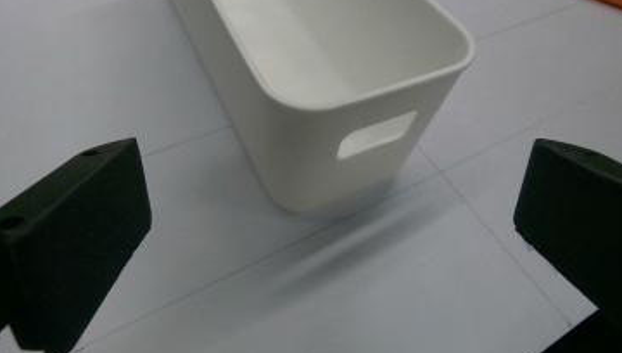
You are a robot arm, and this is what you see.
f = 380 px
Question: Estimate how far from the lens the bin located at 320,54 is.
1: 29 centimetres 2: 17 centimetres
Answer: 1

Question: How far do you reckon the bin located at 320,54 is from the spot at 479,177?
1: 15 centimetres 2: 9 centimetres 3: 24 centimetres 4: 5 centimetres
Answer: 1

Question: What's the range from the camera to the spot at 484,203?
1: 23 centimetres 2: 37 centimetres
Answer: 1

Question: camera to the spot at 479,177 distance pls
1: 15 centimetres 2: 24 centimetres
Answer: 2

